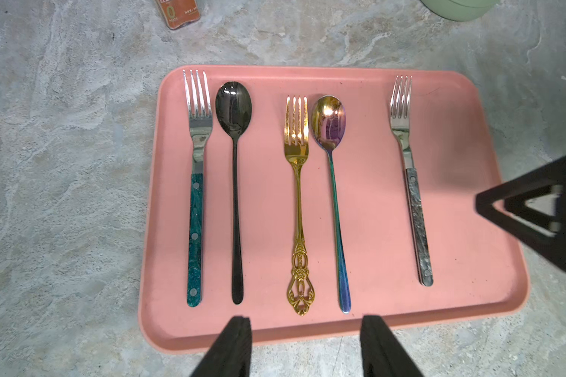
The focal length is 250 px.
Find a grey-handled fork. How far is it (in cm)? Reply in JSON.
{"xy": [404, 83], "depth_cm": 32.2}
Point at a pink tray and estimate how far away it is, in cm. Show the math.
Position in the image: (476, 258)
Endpoints: (147, 213), (498, 174)
Size in pixels = sqrt((498 - 147)**2 + (213 - 174)**2) = 353 px
True size ~ 38.9 cm
Distance from the camera = focal length * true size / size in pixels = 250 * 38.9 / 353 = 27.5 cm
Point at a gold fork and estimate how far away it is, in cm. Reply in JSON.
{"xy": [296, 117], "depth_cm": 29.1}
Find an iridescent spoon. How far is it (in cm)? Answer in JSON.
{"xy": [328, 112], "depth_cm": 27.2}
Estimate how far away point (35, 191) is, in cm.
24.0
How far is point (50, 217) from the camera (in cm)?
23.6
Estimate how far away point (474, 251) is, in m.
0.274
